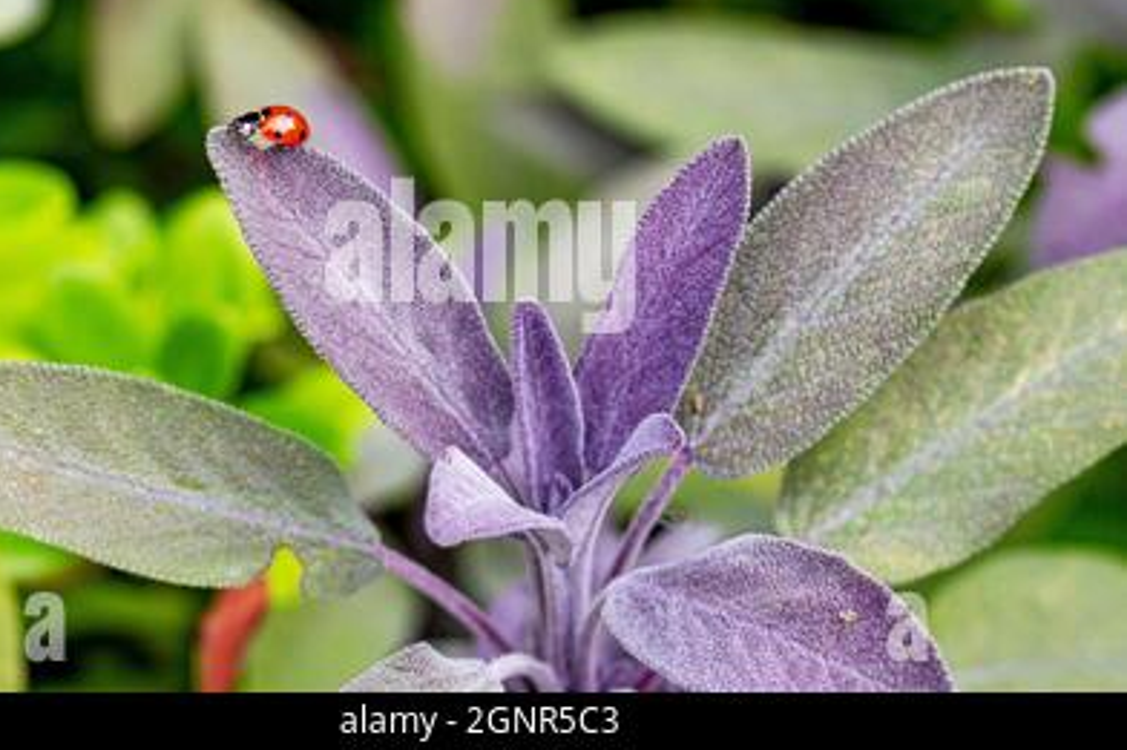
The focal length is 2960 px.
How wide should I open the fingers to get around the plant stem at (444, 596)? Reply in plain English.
The physical width of the plant stem at (444, 596) comes out to 0.2 cm.
